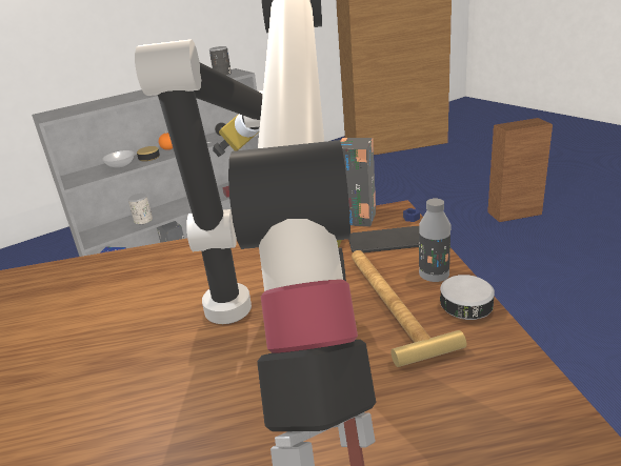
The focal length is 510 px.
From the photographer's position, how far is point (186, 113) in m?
0.675

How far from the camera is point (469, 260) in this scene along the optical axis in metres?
2.508

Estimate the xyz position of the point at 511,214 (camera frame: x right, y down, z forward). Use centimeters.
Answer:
(107.5, -10.4, 278.4)

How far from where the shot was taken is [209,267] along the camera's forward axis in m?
0.854

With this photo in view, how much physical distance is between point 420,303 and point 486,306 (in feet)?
0.360

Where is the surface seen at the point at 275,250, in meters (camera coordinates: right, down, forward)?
(-0.025, 0.012, 0.357)

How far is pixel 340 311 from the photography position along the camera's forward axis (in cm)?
35.0

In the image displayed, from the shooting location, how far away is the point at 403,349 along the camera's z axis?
766 mm

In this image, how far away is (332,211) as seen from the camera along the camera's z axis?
0.355m

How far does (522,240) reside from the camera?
103.26 inches

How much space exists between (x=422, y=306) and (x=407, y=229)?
25.3 centimetres

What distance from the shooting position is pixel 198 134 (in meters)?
0.705

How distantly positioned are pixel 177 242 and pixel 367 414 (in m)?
0.856

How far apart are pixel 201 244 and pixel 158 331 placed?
19.0 centimetres

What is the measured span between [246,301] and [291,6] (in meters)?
0.496

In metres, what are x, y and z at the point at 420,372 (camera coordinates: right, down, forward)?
(0.159, 0.202, 0.760)

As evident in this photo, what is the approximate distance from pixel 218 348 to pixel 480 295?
1.430 ft

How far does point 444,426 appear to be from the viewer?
2.222ft
